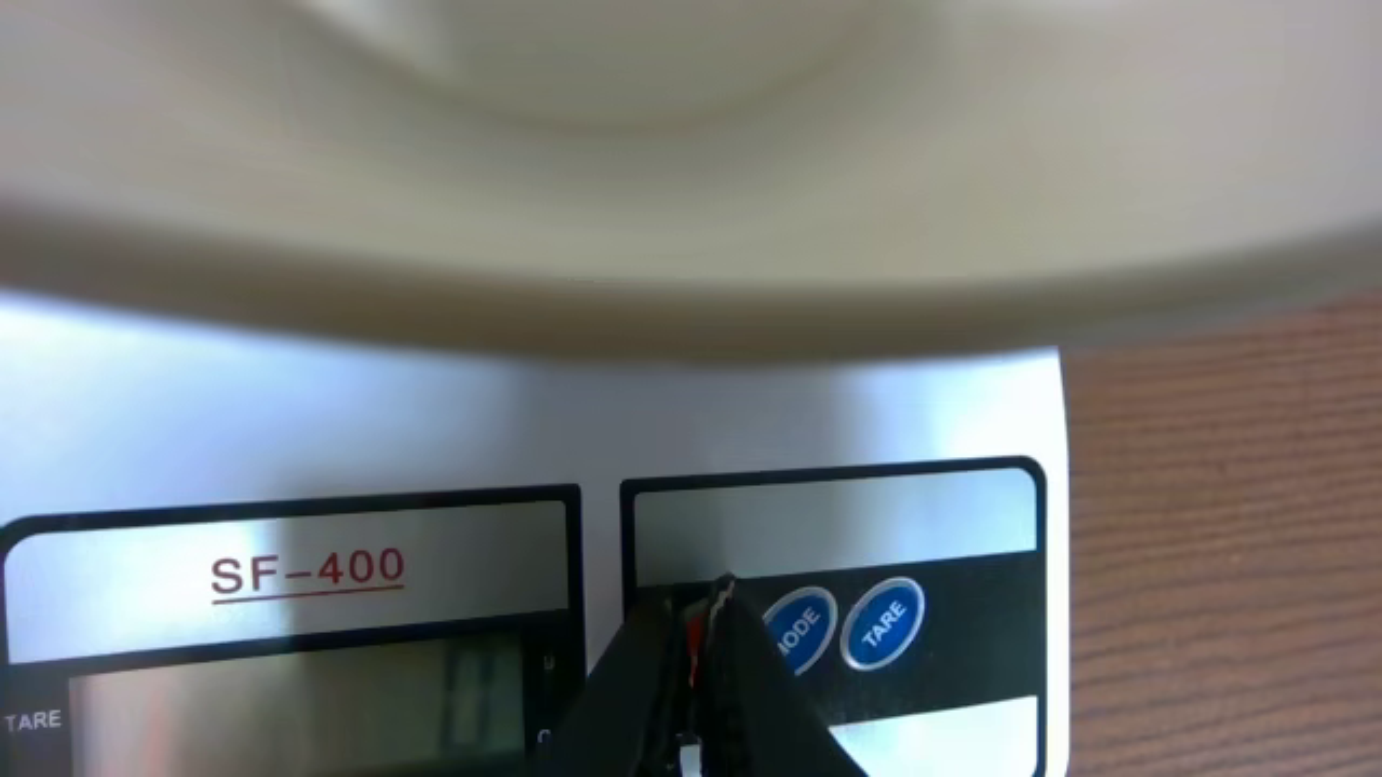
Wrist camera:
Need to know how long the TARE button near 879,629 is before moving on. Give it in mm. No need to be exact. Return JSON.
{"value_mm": 15}

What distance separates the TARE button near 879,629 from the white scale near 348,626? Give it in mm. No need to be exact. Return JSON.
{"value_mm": 74}

